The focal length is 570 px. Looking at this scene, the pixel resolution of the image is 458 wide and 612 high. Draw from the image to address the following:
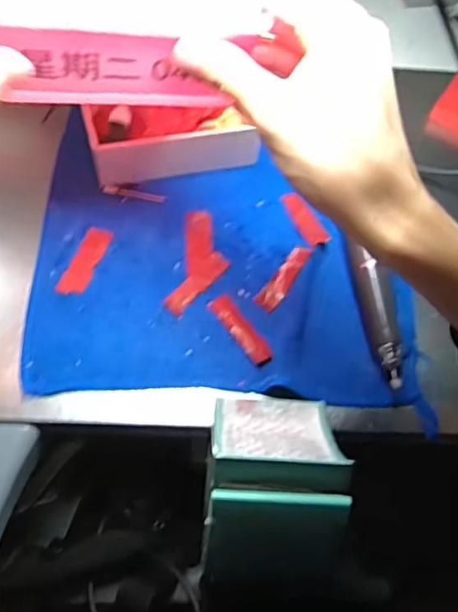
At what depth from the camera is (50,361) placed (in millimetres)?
390

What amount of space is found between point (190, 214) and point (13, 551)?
0.935 feet

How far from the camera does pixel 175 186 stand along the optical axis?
0.465 metres

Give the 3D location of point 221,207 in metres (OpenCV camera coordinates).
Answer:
(-0.006, -0.077, 0.458)

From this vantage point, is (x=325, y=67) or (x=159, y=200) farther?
(x=159, y=200)

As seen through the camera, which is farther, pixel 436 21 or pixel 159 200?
pixel 436 21

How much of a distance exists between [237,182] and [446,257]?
234mm

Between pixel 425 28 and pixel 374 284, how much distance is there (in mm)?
339

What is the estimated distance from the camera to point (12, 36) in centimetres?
27.5

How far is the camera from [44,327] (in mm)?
402

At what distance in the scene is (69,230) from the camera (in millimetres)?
437

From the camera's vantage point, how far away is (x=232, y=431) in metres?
0.358

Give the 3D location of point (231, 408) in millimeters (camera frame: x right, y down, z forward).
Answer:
(2, 68, 379)

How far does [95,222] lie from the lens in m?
0.443

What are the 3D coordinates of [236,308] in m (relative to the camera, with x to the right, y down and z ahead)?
(0.005, 0.002, 0.419)

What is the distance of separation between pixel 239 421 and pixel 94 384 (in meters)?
0.103

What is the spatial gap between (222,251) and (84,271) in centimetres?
10.4

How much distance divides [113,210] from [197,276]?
8.7 centimetres

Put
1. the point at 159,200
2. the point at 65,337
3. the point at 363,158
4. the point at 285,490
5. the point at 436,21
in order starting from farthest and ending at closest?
the point at 436,21
the point at 159,200
the point at 65,337
the point at 285,490
the point at 363,158

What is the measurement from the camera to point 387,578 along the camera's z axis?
0.438 metres

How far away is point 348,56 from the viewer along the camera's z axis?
0.280 metres

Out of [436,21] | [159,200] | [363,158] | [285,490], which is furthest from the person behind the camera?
[436,21]

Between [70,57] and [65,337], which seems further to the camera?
[65,337]
